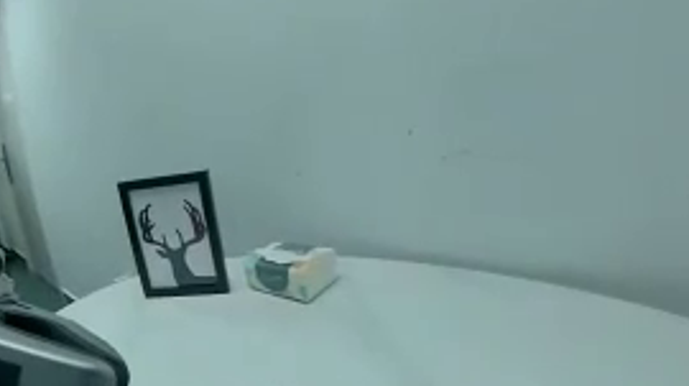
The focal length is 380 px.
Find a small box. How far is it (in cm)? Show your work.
Location: (299, 274)
Edge pixels: (245, 265), (336, 277)
Span in pixels = sqrt((336 - 245)^2 + (277 - 265)^2) = 92 px
Real span: about 14.2 cm
Distance from the camera = focal length * real span / span in pixels = 380 * 14.2 / 92 = 58.7 cm
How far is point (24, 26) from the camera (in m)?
1.687
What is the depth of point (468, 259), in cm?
58.1
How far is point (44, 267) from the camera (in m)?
2.622
